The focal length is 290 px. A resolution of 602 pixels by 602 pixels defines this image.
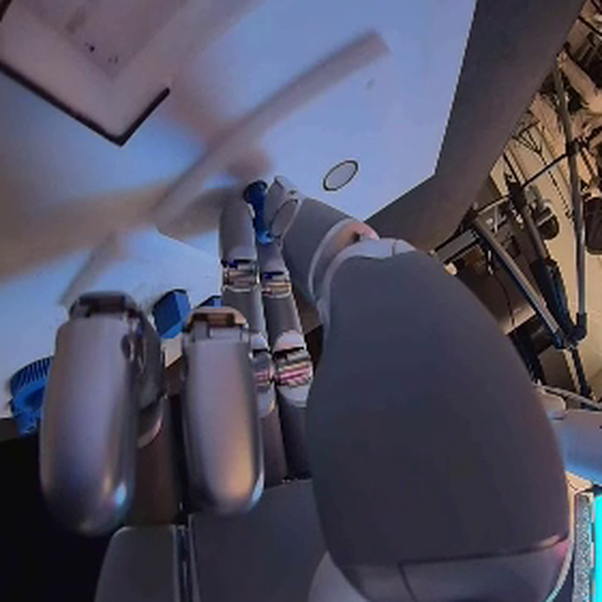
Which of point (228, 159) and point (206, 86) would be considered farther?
point (228, 159)

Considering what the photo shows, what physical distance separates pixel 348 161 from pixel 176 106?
0.319ft

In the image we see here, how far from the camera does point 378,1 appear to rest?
7.7 centimetres

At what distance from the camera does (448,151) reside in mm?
217

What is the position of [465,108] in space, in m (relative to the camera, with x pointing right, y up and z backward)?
(0.114, 0.112, -0.167)

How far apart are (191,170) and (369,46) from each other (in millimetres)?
80

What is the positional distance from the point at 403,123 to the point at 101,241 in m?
0.162

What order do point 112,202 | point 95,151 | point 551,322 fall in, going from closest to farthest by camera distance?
point 95,151, point 112,202, point 551,322

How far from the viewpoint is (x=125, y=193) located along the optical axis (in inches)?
3.93

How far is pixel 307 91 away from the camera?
0.099m

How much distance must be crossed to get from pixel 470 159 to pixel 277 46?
0.844 ft

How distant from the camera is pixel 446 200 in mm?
336

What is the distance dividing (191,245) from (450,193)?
310 mm

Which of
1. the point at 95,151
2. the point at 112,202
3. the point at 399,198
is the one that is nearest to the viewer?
the point at 95,151

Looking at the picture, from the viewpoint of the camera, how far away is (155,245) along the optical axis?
0.436ft

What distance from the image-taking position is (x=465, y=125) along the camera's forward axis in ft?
0.619

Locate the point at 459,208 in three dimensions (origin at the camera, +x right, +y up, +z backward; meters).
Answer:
(0.253, 0.121, -0.413)

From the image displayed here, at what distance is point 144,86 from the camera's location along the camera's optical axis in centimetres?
5.7

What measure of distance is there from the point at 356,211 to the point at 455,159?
117mm

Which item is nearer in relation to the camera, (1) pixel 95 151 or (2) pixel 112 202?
(1) pixel 95 151

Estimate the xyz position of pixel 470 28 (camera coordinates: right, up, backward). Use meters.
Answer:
(0.079, 0.109, -0.102)

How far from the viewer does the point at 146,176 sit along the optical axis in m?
0.100

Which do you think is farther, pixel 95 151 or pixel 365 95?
pixel 365 95
